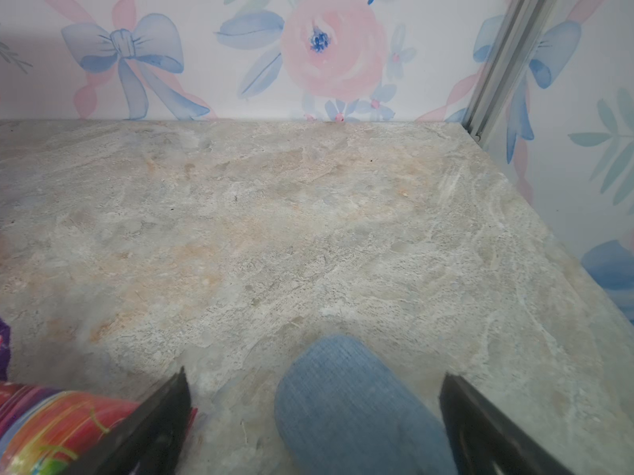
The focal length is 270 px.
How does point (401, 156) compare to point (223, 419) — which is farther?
point (401, 156)

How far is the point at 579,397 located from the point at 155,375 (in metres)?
0.26

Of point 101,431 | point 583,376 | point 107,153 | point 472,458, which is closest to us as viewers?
point 472,458

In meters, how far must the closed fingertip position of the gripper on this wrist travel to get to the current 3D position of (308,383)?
0.05

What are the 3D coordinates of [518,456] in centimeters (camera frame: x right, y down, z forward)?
(4.7, 4.8, 6.2)

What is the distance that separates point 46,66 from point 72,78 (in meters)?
0.03

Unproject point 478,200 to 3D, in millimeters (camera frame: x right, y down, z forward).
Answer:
(172, -37, 284)

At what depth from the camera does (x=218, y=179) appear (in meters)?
0.29

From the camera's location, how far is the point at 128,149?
0.32 metres

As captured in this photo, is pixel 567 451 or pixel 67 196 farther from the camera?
pixel 67 196

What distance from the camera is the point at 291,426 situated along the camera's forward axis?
12.8 centimetres

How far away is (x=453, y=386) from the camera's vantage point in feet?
0.29

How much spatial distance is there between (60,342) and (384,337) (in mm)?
215

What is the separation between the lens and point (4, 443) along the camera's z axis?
111 millimetres

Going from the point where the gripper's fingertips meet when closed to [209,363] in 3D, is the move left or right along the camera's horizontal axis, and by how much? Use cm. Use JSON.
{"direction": "left", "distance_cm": 6.7}

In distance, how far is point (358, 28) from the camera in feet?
1.14

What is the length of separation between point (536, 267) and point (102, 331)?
13.35 inches

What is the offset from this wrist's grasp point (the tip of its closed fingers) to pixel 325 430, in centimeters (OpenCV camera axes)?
(0.5, 3.3, 2.9)

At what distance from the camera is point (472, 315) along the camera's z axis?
0.20m

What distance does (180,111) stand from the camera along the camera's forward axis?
402mm

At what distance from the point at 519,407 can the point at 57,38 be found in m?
0.58

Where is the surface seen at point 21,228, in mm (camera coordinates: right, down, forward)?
(-262, -8, 236)

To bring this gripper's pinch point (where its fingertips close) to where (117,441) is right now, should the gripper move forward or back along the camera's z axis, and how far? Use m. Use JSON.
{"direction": "back", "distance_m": 0.036}

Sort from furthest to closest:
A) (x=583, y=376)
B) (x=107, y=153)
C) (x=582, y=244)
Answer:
(x=107, y=153) → (x=582, y=244) → (x=583, y=376)

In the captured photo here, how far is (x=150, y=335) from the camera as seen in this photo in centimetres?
18.0

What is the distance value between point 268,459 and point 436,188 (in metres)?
0.27

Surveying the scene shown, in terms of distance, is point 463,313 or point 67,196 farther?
point 67,196
